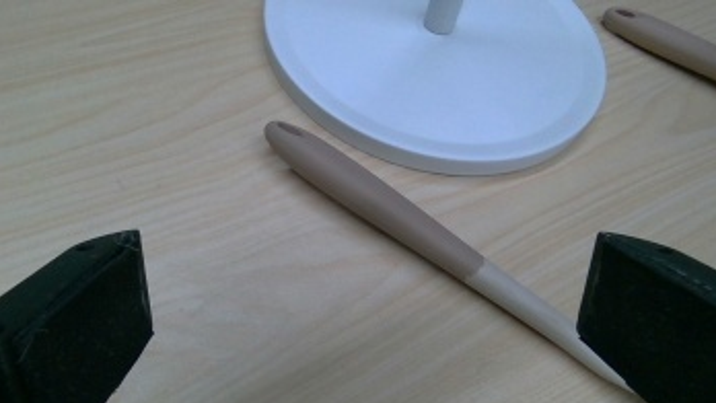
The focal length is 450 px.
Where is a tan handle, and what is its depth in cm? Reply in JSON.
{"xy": [381, 206], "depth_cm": 19.9}
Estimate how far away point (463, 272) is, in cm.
19.4
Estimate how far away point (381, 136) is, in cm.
22.5
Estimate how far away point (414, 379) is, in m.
0.181
